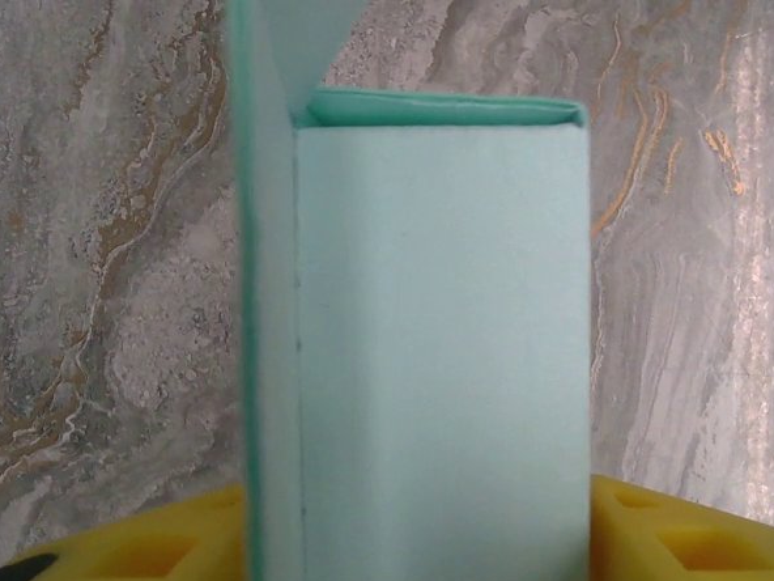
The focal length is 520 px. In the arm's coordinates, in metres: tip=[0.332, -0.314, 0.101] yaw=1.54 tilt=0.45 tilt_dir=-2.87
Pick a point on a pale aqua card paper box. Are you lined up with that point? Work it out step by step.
Pale aqua card paper box: pixel (439, 329)
Where the gripper would land: (426, 508)
Offset right in the image ~ 0.004 m
Offset up in the image ~ 0.033 m
Image right, in the arm's axes = (cos(yaw), sin(yaw)) = (cos(1.54), sin(1.54)) = (0.031, 1.000)
Image up, in the arm's axes = (-sin(yaw), cos(yaw)) = (-1.000, 0.031)
Move = offset right * image right + offset up * image up = 0.004 * (0.031, 1.000) + 0.033 * (-1.000, 0.031) = (-0.033, 0.005) m
Goal = tip + move = (0.332, -0.314) + (-0.033, 0.005) = (0.299, -0.309) m
Distance to move = sqrt((-0.033)**2 + 0.005**2) = 0.033 m
Lined up (within 0.02 m)? 0.033 >= 0.02, so no
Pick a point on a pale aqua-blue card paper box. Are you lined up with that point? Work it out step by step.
Pale aqua-blue card paper box: pixel (439, 365)
Where the gripper would land: (426, 508)
Offset right in the image ~ 0.004 m
Offset up in the image ~ 0.028 m
Image right, in the arm's axes = (cos(yaw), sin(yaw)) = (cos(1.54), sin(1.54)) = (0.031, 1.000)
Image up, in the arm's axes = (-sin(yaw), cos(yaw)) = (-1.000, 0.031)
Move = offset right * image right + offset up * image up = 0.004 * (0.031, 1.000) + 0.028 * (-1.000, 0.031) = (-0.028, 0.005) m
Goal = tip + move = (0.332, -0.314) + (-0.028, 0.005) = (0.304, -0.309) m
Distance to move = sqrt((-0.028)**2 + 0.005**2) = 0.028 m
Lined up (within 0.02 m)? 0.028 >= 0.02, so no
